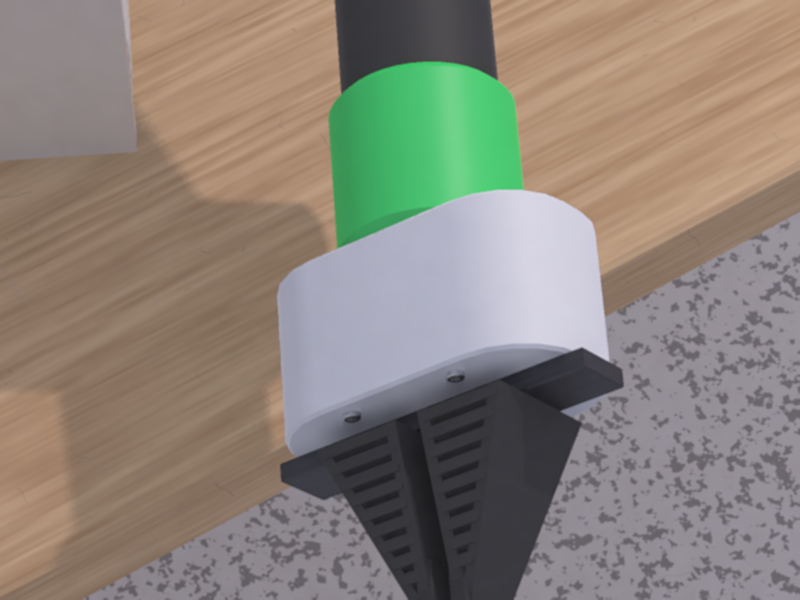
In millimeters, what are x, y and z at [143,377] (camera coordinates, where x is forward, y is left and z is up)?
(984, 79, -24)

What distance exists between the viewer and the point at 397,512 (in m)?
0.82

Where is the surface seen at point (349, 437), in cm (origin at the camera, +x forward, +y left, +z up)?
(84.7, 1.3, -3.7)

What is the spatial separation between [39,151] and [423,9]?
7.94 inches

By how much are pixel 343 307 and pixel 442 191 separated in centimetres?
4.0

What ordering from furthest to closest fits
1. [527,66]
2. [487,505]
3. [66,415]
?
[527,66], [66,415], [487,505]

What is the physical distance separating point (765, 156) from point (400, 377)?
0.826ft

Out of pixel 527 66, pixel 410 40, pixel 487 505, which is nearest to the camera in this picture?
pixel 487 505

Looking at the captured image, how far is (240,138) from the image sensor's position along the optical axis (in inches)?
40.79

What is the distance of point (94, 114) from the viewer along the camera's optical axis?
1.01m

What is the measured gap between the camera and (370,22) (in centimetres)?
87.4

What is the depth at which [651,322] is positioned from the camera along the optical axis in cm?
195.3

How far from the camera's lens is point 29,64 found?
991 millimetres

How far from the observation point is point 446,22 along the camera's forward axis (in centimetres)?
87.2

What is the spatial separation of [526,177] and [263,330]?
0.336ft

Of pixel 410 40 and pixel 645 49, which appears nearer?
pixel 410 40

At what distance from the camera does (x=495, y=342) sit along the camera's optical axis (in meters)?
0.81

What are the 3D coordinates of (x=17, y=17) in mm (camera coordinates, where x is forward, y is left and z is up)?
(972, 117, 86)

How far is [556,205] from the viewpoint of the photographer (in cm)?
83.1

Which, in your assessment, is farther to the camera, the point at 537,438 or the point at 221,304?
the point at 221,304

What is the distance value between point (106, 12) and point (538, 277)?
217 millimetres
